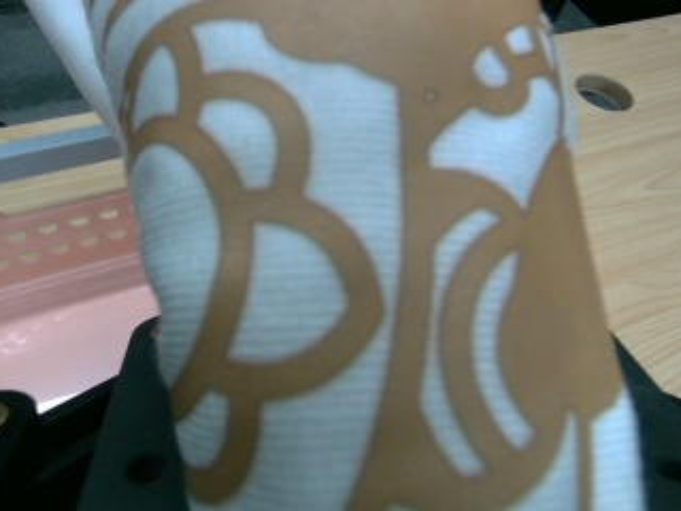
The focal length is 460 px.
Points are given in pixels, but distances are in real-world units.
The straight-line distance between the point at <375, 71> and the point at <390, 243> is 18 millimeters.
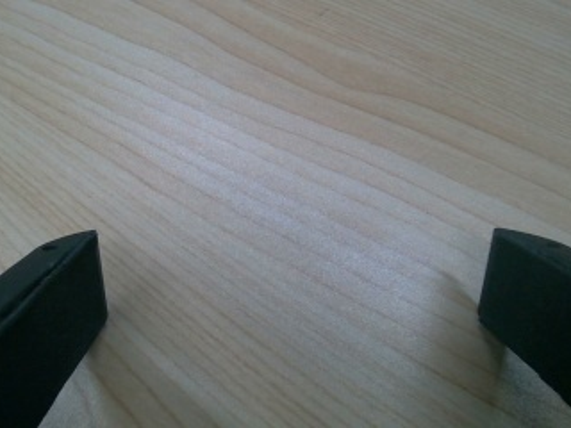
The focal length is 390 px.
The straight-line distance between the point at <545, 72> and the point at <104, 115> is 152 millimeters.
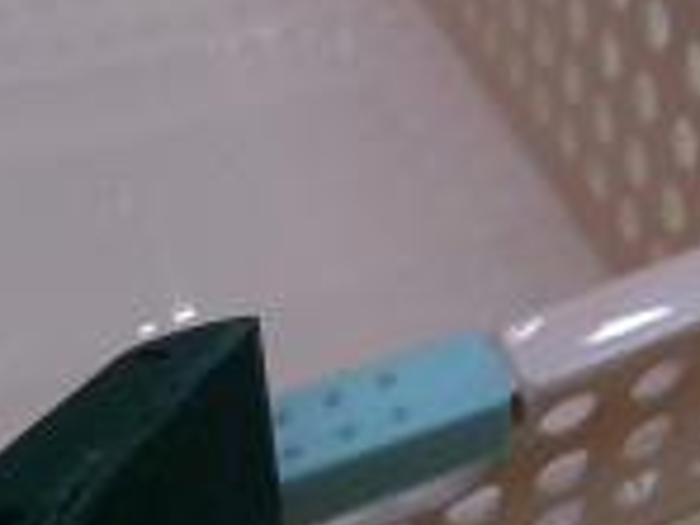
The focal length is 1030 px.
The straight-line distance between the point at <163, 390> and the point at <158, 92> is 224 millimeters.
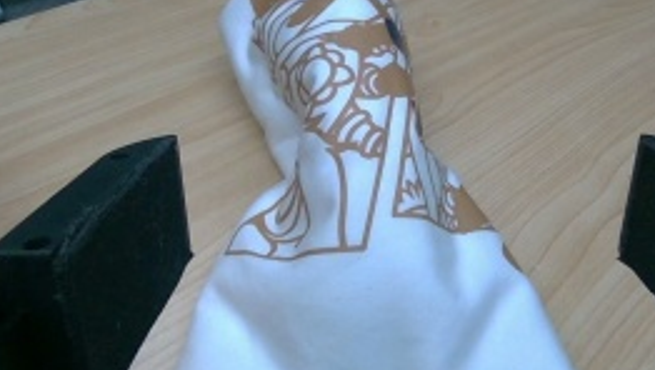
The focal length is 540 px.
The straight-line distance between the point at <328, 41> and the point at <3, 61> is 254 millimeters.
